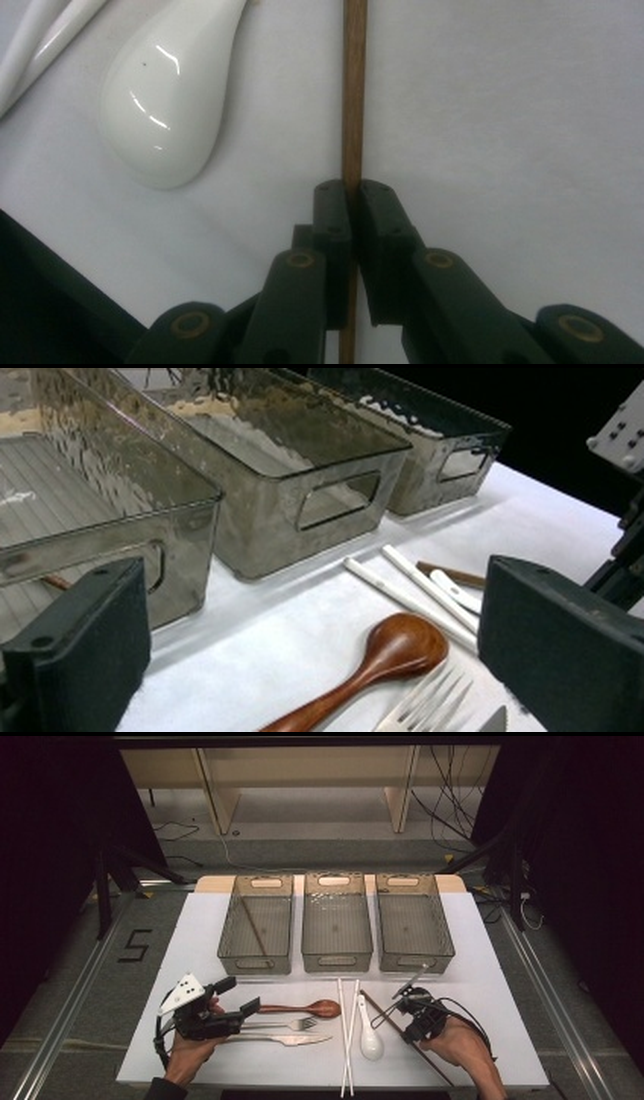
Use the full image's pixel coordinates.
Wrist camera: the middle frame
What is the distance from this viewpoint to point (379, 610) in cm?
29.6

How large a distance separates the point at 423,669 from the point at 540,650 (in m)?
0.171

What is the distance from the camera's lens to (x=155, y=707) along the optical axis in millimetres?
195

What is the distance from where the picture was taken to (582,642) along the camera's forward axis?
3.04 inches

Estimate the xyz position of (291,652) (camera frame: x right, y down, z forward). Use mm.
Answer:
(-17, 57, 245)

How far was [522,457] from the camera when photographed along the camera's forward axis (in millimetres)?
839

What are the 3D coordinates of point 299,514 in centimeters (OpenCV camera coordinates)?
(-1.4, -2.2, 27.8)

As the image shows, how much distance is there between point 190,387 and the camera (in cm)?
47.4

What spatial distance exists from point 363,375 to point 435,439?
0.246 m

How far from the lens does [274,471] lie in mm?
425

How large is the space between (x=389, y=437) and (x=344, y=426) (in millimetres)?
50

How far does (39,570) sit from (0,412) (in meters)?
0.268

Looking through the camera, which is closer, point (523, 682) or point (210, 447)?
point (523, 682)

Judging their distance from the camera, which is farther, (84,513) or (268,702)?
(84,513)

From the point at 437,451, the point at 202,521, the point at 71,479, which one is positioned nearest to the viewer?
the point at 202,521

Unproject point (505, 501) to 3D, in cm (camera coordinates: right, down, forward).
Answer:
(19.8, -5.4, 50.7)

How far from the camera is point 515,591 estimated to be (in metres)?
0.092

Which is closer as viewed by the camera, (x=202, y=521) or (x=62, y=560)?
(x=62, y=560)

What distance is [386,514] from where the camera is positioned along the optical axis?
1.335 ft

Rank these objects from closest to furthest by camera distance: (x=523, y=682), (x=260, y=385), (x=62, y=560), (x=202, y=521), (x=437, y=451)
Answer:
(x=523, y=682) < (x=62, y=560) < (x=202, y=521) < (x=437, y=451) < (x=260, y=385)

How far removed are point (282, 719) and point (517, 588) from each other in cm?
14.3

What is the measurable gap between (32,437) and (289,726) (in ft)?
1.097

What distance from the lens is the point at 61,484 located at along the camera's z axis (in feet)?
1.027
